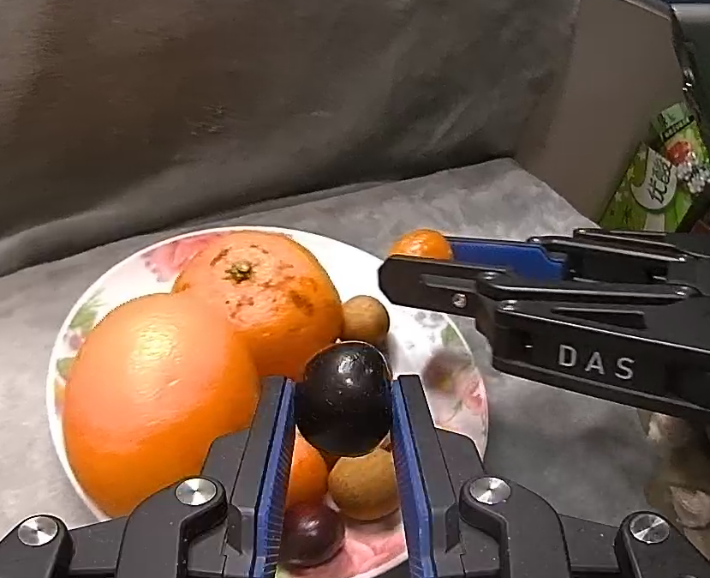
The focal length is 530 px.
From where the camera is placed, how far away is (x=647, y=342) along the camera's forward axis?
0.357 ft

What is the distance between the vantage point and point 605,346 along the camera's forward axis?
11.5 cm

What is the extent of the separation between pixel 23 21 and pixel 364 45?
0.201 meters

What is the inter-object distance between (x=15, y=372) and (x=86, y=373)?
0.324 ft

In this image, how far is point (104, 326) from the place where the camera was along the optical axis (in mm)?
148

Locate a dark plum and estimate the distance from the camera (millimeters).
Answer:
(343, 397), 112 millimeters

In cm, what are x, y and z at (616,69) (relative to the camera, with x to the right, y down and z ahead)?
(30.5, -24.7, 51.5)

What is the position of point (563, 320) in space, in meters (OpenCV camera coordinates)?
(0.051, 0.008, 0.123)

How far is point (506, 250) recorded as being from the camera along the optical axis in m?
0.202

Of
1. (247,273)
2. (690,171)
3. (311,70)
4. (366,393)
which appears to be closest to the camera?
(366,393)

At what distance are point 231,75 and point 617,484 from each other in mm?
295

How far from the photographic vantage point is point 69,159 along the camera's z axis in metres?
0.237

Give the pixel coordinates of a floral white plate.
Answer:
[459, 362]

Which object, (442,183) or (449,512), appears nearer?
(449,512)

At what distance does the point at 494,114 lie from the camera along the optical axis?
16.36 inches

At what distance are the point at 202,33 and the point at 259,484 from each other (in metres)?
0.230

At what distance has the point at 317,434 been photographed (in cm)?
11.6

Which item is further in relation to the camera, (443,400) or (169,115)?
(169,115)

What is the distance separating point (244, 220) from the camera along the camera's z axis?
1.041ft
